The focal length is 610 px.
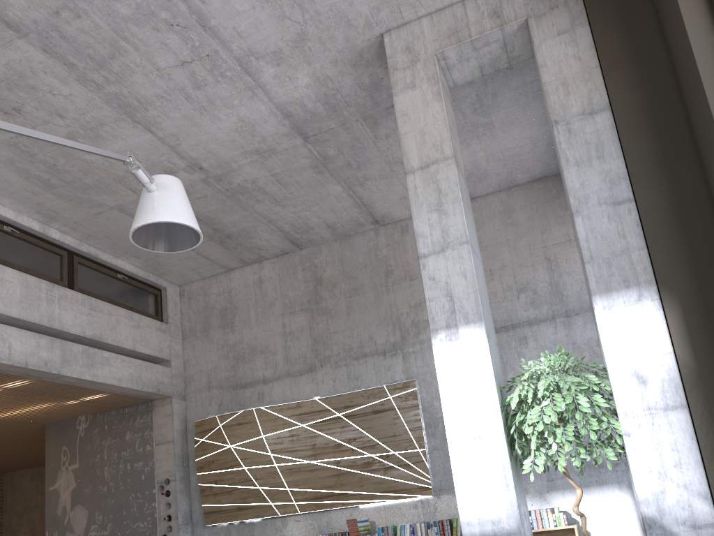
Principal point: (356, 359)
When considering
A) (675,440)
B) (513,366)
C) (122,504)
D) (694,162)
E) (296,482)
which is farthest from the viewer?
(122,504)

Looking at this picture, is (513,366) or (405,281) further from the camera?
(405,281)

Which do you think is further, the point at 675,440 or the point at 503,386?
the point at 503,386

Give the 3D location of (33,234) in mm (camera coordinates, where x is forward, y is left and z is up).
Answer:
(7485, 3965, 1542)

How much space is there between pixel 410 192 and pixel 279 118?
2.08 metres

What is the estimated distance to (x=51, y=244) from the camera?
7.71 metres

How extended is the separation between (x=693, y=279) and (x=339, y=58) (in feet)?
11.5

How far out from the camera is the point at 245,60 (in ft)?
17.4

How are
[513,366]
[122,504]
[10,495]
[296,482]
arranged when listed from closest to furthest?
[513,366]
[296,482]
[122,504]
[10,495]

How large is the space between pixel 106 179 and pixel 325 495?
4.71 metres

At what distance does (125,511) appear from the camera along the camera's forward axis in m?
9.09

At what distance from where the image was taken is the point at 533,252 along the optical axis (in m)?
7.83

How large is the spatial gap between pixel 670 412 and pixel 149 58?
4886mm

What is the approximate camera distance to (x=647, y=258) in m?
4.08

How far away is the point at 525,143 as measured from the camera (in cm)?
712

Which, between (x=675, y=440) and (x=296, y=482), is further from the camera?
(x=296, y=482)

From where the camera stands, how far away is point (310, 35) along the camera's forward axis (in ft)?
16.9

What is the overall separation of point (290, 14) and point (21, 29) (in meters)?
2.08

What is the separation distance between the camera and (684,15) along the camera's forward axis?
3.77 meters

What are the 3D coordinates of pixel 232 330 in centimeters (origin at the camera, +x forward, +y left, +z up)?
(935, 190, 45)

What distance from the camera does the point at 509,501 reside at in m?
4.13

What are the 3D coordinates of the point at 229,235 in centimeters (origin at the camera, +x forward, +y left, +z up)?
(843, 175, 172)

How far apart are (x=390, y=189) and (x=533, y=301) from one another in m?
2.29
